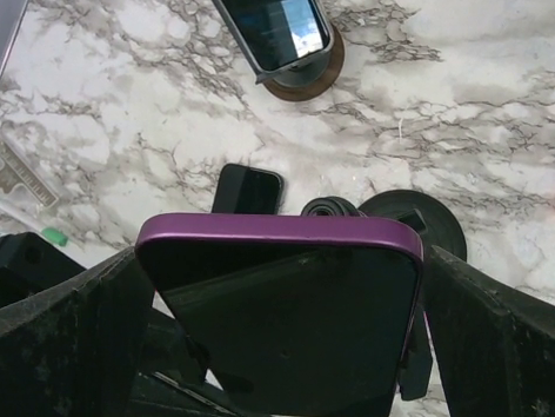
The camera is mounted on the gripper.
Estimate depth: the point at column 241, row 25. Use millimeters. Roughly is fine. Write numbers in words.
Answer:
three hundred eighty-seven millimetres
Where along the depth axis is the point at column 119, row 259, counting from the camera, in millimeters? Roughly is fine. Write numbers in words.
Answer:
one hundred thirty-two millimetres
Which one's further back, the point at column 113, row 79 or the point at column 503, row 398?
Answer:
the point at column 113, row 79
which one closer to camera, the point at column 255, row 230 or the point at column 164, row 92?
Answer:
the point at column 255, row 230
